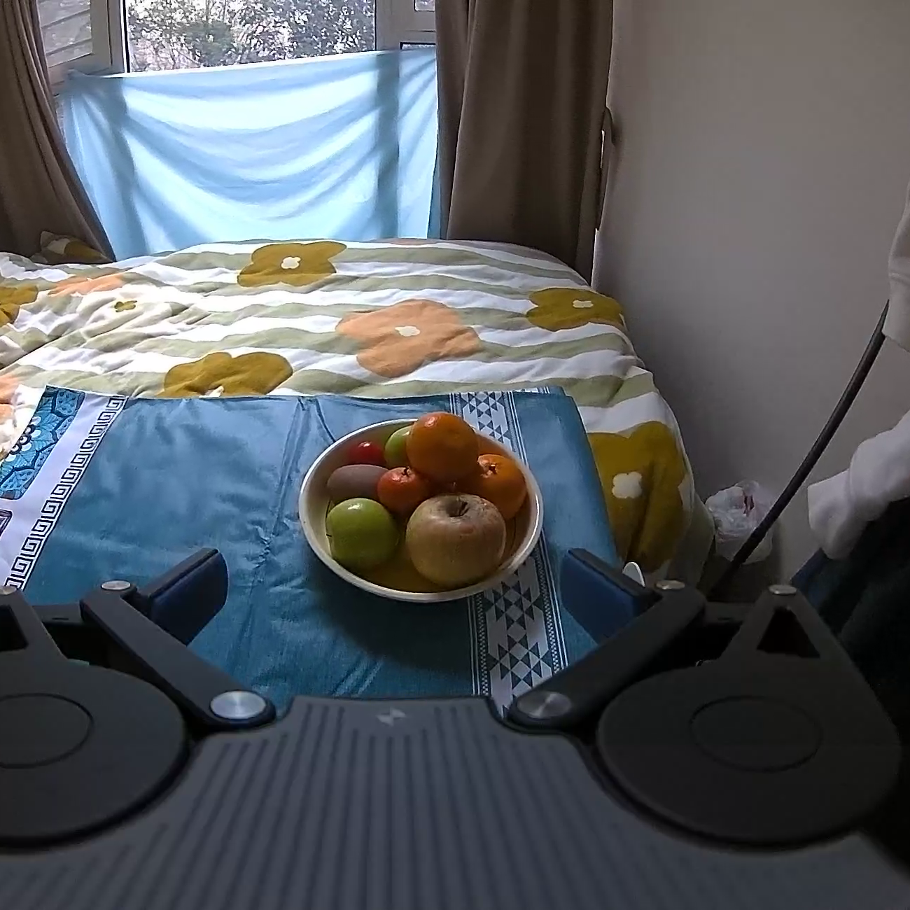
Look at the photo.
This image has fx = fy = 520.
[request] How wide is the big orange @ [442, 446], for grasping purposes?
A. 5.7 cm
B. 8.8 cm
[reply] A
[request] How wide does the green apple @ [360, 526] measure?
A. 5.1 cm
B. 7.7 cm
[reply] A
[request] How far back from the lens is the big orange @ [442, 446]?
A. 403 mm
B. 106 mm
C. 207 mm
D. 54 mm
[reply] A
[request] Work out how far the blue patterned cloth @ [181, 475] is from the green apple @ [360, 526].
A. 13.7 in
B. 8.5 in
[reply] B
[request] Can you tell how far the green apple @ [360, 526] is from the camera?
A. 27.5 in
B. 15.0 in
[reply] B
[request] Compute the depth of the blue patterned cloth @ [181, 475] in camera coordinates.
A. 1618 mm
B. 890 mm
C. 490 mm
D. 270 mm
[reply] C
